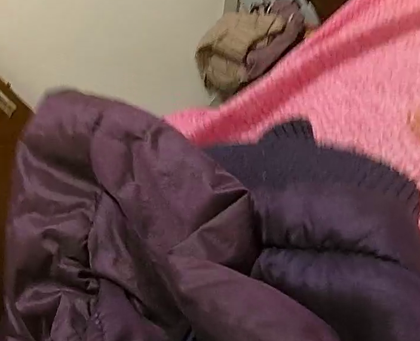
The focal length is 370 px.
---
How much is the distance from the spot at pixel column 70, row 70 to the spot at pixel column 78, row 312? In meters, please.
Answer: Roughly 1.374 m.
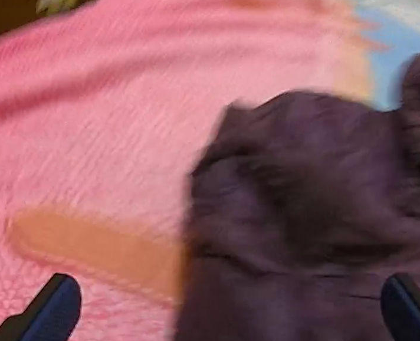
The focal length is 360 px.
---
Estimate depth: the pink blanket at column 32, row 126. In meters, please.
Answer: Somewhere near 0.261 m.
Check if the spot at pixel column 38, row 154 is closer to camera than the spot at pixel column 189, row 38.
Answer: Yes
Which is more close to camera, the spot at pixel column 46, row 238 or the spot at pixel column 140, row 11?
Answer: Closer: the spot at pixel column 46, row 238
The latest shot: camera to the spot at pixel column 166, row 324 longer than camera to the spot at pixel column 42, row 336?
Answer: Yes
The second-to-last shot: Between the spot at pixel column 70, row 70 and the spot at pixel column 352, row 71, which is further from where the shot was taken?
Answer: That would be the spot at pixel column 70, row 70.
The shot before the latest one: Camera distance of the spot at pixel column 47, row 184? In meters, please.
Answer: It's roughly 0.173 m from the lens.
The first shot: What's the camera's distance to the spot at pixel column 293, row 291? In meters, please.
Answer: It's roughly 0.092 m from the lens.
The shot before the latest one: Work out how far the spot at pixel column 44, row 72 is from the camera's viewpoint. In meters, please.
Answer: The depth is 1.300 m.
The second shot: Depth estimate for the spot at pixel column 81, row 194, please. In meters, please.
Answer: Its depth is about 0.221 m.
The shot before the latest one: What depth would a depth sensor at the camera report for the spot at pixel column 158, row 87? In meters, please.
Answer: Around 1.476 m.
